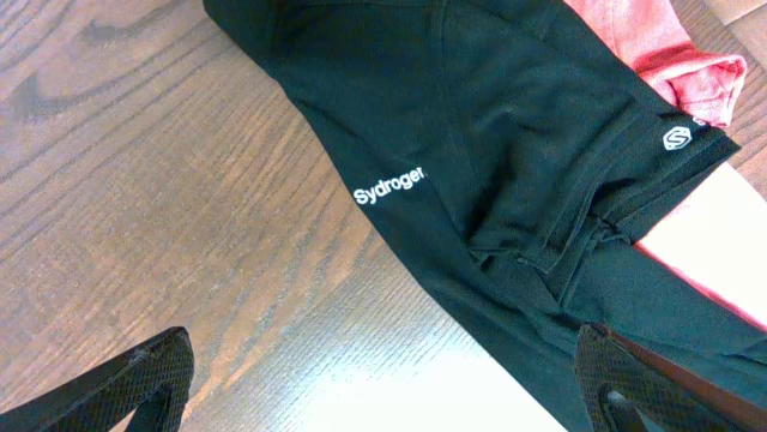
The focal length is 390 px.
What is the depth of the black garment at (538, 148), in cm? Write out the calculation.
Physical span ≈ 22.1 cm
Edges: (414, 275), (621, 65)
Span in pixels = √((621 − 414)² + (275 − 65)²) = 295 px
Distance from the camera = focal length × physical span / span in pixels = 390 × 22.1 / 295 = 29.2 cm
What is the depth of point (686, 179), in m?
0.295
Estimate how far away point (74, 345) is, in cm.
30.6
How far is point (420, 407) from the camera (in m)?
0.311
